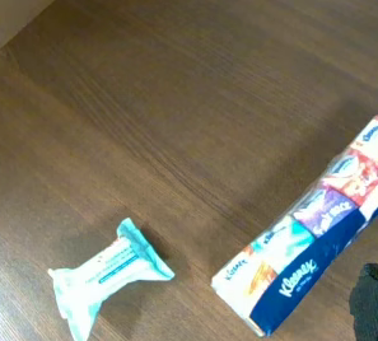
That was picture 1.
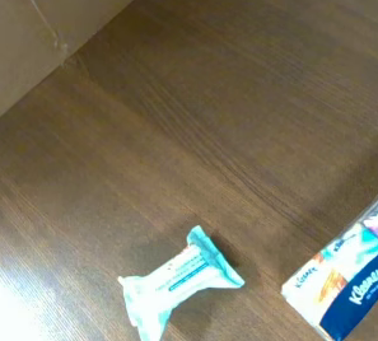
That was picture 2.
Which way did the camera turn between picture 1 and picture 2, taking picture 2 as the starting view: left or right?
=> right
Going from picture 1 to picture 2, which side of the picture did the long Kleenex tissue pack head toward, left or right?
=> right
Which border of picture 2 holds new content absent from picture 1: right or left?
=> left
